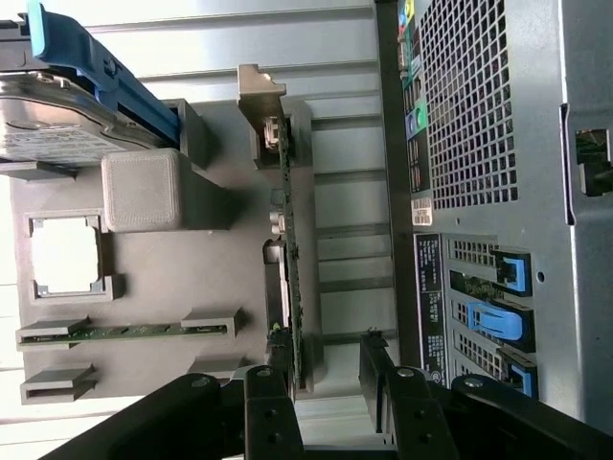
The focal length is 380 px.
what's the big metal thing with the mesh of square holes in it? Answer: it's a computer case.
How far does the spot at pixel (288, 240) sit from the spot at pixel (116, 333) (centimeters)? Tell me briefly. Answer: Around 14.1 centimetres, point to point.
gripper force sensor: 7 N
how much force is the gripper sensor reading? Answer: the gripper force sensor reads 7 N.
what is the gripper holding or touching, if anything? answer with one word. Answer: card
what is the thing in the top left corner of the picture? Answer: a hard drive with a blue bracket
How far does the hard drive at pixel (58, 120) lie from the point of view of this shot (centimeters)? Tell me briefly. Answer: Maybe 15.7 centimetres.
